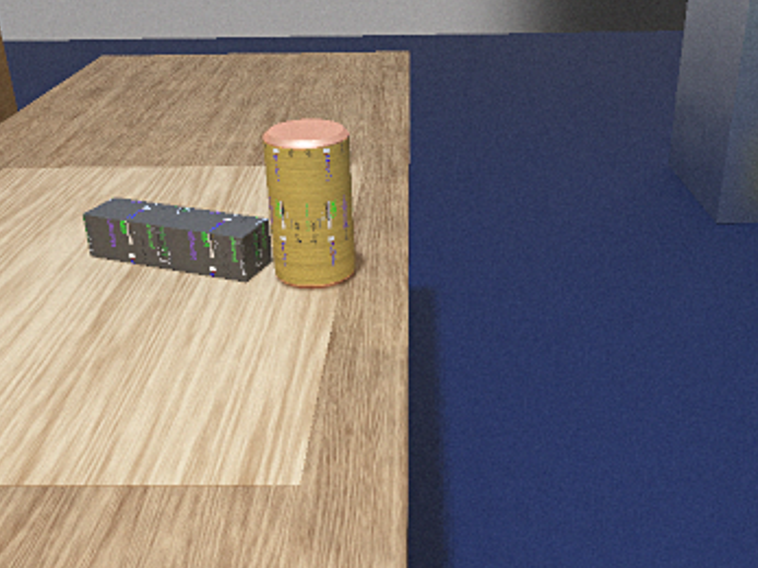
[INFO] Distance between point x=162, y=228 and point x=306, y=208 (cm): 13.6
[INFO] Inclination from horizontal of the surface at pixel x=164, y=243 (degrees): 90
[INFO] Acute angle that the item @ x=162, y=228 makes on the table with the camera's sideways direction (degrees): 23
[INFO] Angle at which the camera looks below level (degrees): 27
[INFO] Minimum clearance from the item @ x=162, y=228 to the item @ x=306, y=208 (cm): 1.1
